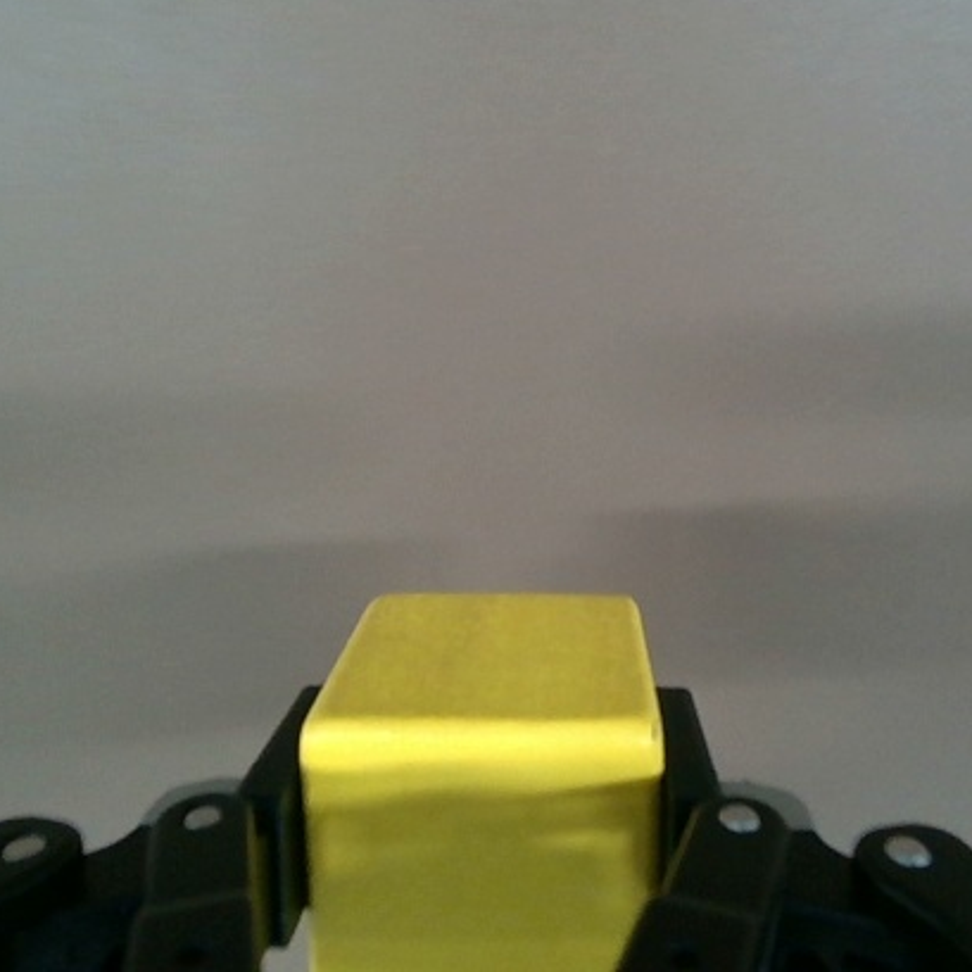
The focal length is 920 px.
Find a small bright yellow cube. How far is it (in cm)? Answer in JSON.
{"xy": [486, 728], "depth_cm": 13.0}
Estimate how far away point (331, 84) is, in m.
0.24
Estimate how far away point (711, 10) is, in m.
0.24
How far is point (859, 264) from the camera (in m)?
0.25
